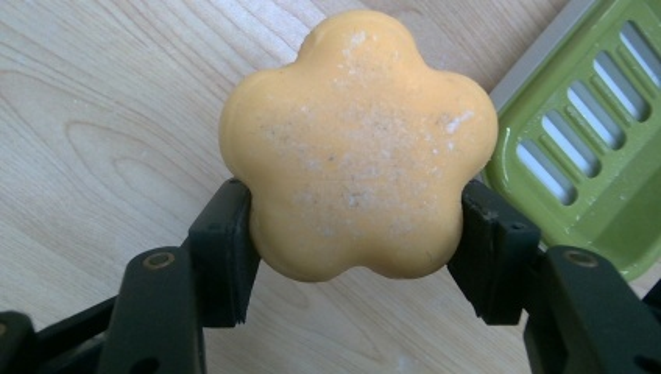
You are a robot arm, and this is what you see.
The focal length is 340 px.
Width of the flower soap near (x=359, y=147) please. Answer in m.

0.059 m.

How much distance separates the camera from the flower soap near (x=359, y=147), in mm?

70 mm.

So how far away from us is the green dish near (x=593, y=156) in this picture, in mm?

160 mm.

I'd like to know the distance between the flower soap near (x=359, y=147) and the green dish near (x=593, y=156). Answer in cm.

14.9 cm.

